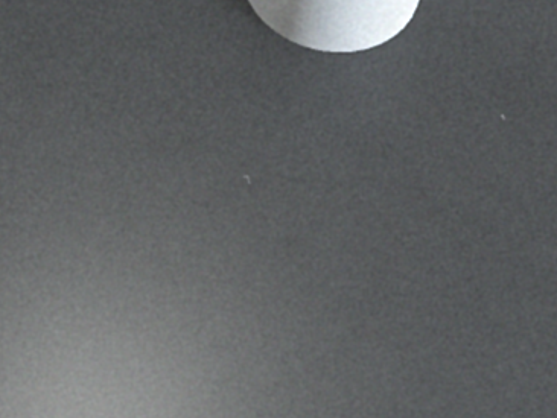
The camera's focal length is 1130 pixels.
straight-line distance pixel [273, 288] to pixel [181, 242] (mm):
45
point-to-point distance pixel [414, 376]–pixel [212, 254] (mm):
102
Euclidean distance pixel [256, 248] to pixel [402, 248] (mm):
66
